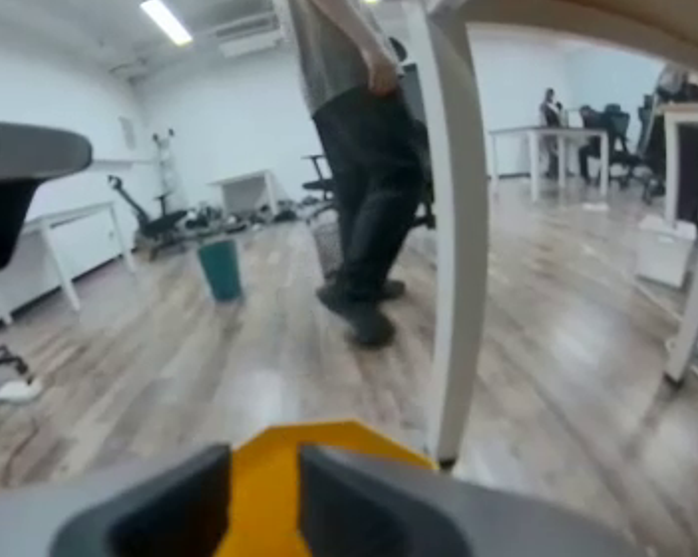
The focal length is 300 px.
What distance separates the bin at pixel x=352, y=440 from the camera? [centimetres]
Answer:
Around 28.6 centimetres.
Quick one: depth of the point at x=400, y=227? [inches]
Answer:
34.6 inches from the camera.
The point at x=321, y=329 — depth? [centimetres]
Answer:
It's roughly 106.4 centimetres from the lens.
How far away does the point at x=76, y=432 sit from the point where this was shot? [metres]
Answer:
About 0.545 metres.
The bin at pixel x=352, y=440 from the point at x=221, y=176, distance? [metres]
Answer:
Estimated: 5.330 metres.
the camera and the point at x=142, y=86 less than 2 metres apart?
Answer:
No.
